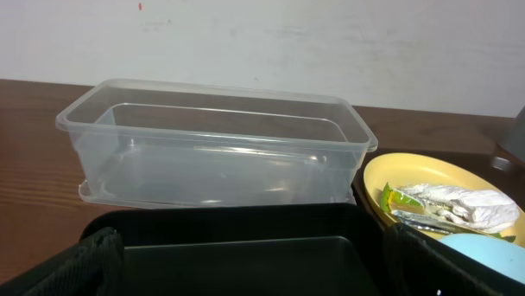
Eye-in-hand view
Q: how much do we shift the wrist sideways to center the fingers on the light-blue bowl at (499, 254)
Options: left 221 mm | right 221 mm
A: right 221 mm
Q: remaining fingertip advance to the light-blue bowl at (499, 254)?
Options: 201 mm | 56 mm | 30 mm | 107 mm
A: 107 mm
Q: Gripper-frame vertical error to the light-blue bowl at (499, 254)?
Options: down 126 mm | up 126 mm
A: down 126 mm
